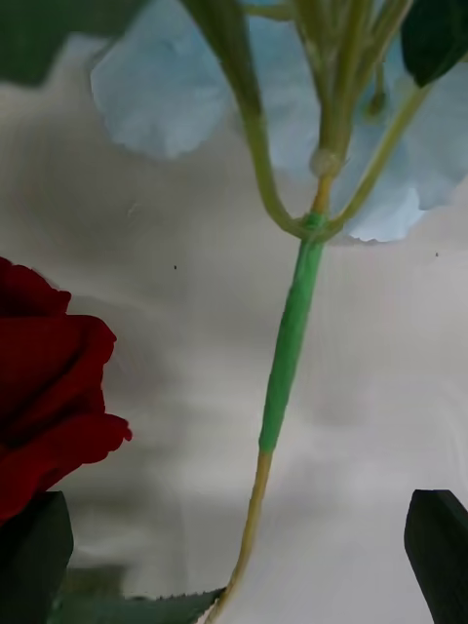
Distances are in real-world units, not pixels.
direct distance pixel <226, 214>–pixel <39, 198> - 52 millimetres
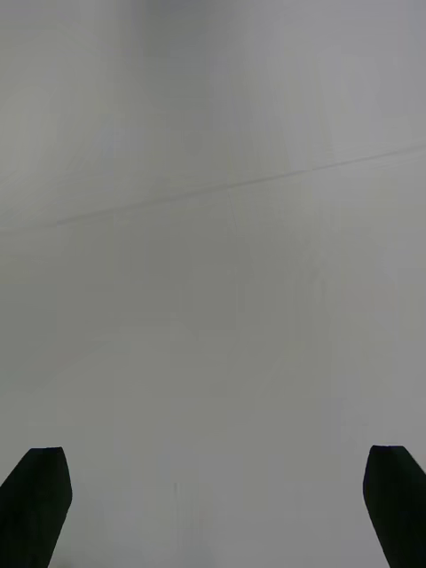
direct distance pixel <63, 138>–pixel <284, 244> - 274 millimetres
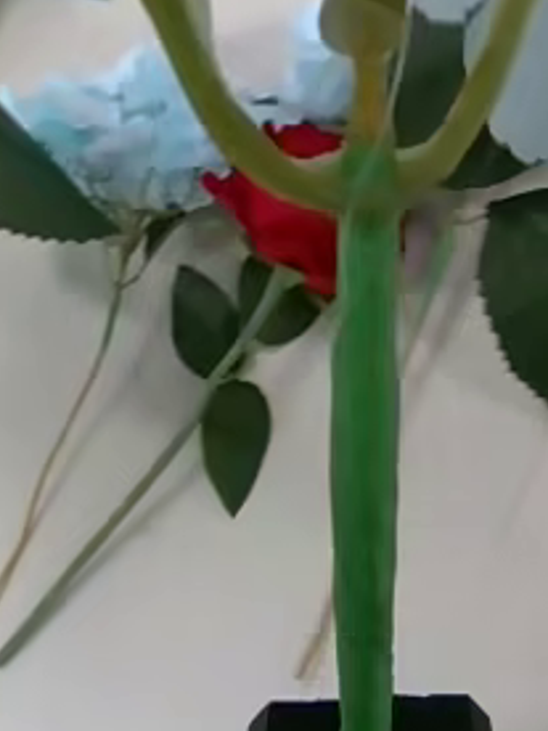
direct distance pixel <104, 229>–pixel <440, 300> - 146 millimetres
